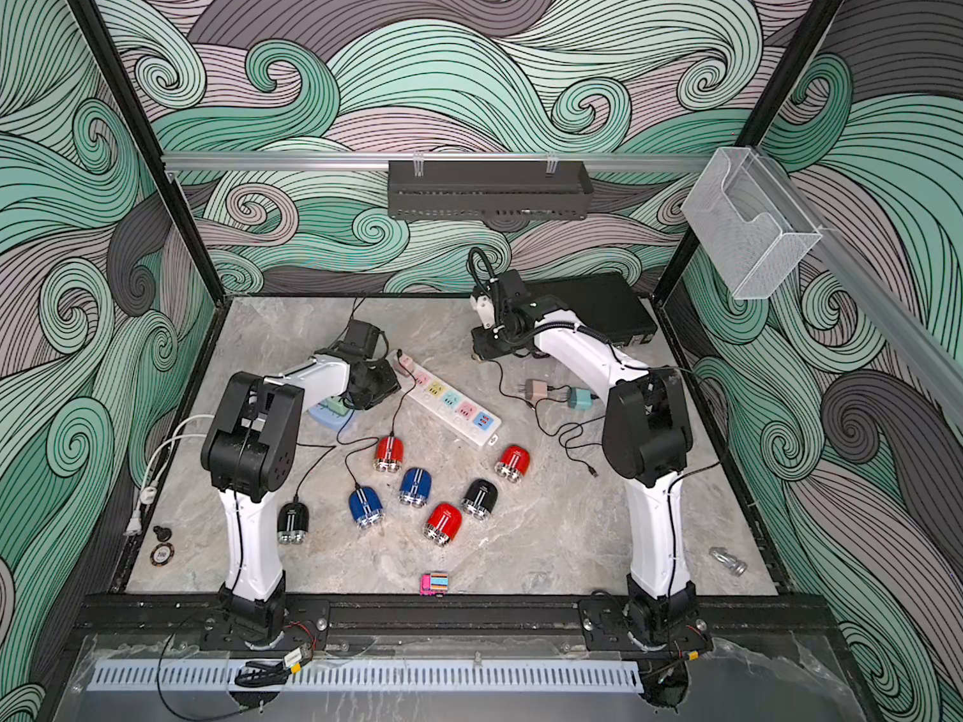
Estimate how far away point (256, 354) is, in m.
1.112
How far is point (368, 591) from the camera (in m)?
0.790
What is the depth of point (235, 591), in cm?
63.6
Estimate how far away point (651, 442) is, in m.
0.564
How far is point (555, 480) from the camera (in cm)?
91.4
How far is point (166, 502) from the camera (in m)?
0.884
